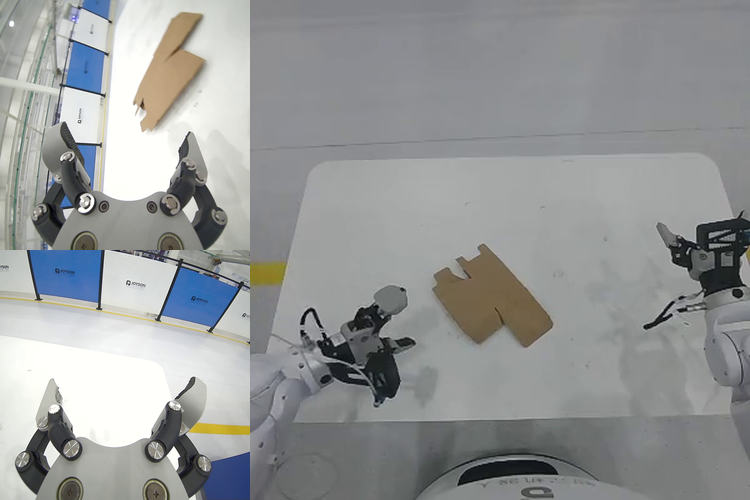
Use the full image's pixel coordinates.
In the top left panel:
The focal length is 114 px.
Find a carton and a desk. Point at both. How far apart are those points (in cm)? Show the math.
Carton: pixel (170, 75), depth ≈ 20.8 cm
Desk: pixel (236, 123), depth ≈ 12.5 cm
Difference across the image ≈ 10.3 cm
Depth difference = 20.8 - 12.5 = 8.3 cm
Distance = √(difference across the image² + depth difference²) = √(10.3² + 8.3²) = 13.2 cm
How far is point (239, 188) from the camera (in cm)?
11.3
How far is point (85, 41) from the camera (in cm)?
313.1
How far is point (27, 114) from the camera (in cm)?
443.5
